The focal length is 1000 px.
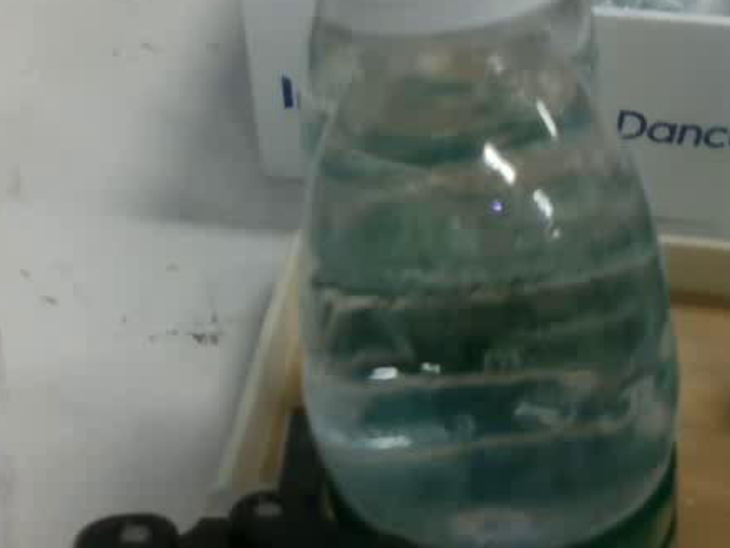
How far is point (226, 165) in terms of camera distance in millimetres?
366

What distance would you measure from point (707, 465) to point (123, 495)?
16.1 cm

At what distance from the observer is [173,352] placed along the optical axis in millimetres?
311

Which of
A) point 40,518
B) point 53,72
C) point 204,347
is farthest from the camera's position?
point 53,72

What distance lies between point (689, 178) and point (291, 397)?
14.6 centimetres

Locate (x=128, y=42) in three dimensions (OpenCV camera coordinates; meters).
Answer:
(-0.097, -0.095, 0.414)

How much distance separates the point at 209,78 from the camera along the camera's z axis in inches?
15.67

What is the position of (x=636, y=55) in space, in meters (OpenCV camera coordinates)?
(0.080, -0.065, 0.295)

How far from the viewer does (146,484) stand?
0.282 meters

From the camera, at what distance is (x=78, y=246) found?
1.119ft

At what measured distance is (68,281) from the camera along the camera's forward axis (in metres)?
0.331

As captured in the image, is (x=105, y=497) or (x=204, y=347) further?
(x=204, y=347)

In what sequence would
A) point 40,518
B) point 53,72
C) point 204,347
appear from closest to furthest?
point 40,518
point 204,347
point 53,72

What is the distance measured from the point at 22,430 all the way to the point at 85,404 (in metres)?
0.019

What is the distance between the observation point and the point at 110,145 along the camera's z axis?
1.227ft

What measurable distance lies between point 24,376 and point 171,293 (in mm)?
51

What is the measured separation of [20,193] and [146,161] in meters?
0.045

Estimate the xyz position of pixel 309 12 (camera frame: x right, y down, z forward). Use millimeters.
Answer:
(-17, -80, 306)

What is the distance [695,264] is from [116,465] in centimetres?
18.2

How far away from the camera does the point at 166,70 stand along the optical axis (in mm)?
401

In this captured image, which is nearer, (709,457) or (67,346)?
(709,457)

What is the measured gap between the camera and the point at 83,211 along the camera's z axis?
351mm
